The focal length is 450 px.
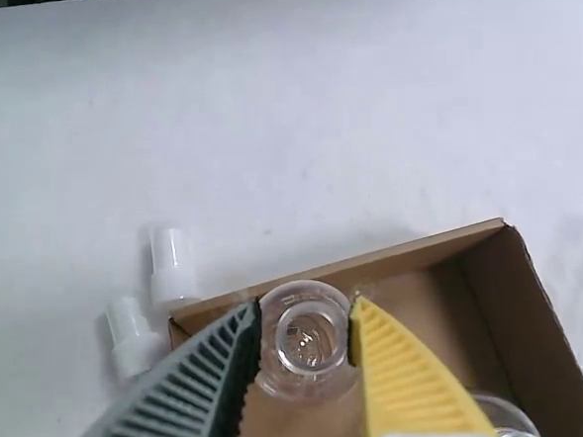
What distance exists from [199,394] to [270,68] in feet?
0.66

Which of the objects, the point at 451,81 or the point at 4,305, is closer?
the point at 4,305

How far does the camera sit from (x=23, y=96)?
0.772 ft

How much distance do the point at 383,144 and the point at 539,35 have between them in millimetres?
127

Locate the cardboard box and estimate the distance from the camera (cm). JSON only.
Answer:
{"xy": [541, 322], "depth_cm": 19.0}

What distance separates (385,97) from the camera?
0.846ft

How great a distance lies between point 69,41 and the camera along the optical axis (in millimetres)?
245

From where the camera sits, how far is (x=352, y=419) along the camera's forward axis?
0.21 metres

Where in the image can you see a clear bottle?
(304,342)

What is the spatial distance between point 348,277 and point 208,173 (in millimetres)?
94

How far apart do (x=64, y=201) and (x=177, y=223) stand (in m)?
0.06

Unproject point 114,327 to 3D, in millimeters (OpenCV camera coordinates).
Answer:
(-80, 49, 202)

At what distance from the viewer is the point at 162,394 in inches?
3.56

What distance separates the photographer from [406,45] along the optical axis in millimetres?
267

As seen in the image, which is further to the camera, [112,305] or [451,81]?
[451,81]

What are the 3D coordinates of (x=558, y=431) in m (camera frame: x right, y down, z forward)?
(0.116, 0.092, 0.196)

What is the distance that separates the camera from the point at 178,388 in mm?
93

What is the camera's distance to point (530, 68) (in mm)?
273
